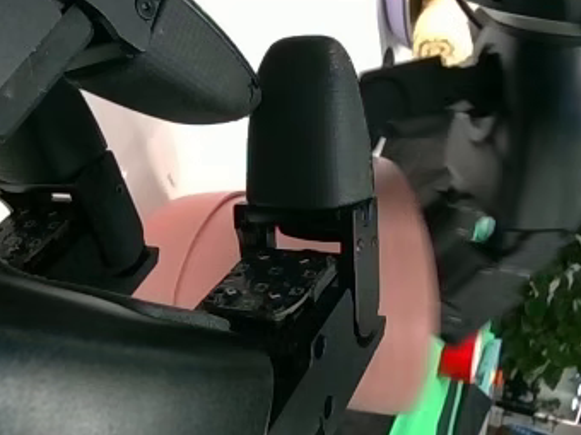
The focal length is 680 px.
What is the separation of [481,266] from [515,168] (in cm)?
4.7

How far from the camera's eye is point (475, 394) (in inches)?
48.56

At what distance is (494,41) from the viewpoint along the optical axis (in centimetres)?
27.3

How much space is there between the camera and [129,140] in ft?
1.200

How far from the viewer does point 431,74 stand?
0.931 feet

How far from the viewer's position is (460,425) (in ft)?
3.865

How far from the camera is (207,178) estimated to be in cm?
45.9

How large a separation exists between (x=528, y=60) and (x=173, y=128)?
218 mm

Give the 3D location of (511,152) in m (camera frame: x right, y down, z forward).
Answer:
(0.089, -0.026, 0.272)

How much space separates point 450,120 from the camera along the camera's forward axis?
303 millimetres

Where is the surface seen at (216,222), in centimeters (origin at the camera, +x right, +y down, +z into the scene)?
(-3.7, 0.2, 33.5)

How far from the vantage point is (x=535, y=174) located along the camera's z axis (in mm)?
273

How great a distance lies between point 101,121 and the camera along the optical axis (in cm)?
33.8

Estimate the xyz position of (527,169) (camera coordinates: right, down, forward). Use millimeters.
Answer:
(96, -19, 273)
